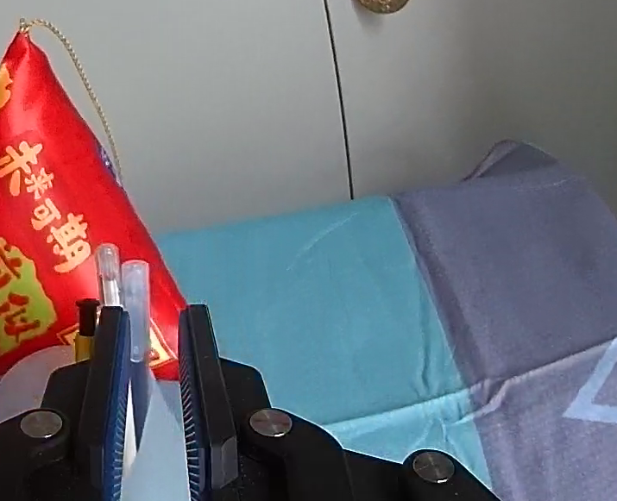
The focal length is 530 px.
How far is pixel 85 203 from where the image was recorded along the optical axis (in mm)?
242

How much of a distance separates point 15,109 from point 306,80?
368 mm

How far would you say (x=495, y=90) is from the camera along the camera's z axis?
0.573 metres

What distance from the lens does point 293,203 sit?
648mm

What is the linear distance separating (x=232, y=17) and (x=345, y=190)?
24.9 cm

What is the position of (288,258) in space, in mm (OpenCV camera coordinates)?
(-13, 5, 361)

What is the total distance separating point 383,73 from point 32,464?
54.3 cm

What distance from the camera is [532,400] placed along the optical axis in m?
0.255

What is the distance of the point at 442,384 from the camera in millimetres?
273

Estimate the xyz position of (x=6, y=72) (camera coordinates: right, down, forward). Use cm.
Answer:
(-14.8, -8.9, 22.2)

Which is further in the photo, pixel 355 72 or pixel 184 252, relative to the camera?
pixel 355 72

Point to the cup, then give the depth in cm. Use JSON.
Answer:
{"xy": [154, 491], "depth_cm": 17.8}

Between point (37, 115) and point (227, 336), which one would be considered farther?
point (227, 336)

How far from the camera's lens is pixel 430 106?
0.579 m

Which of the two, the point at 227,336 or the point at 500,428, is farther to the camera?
the point at 227,336

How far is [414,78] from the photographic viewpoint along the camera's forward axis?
0.554 meters

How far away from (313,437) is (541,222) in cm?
32.3

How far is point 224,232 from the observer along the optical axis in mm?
391

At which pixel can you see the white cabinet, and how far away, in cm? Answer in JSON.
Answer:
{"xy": [159, 9], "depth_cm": 47.1}
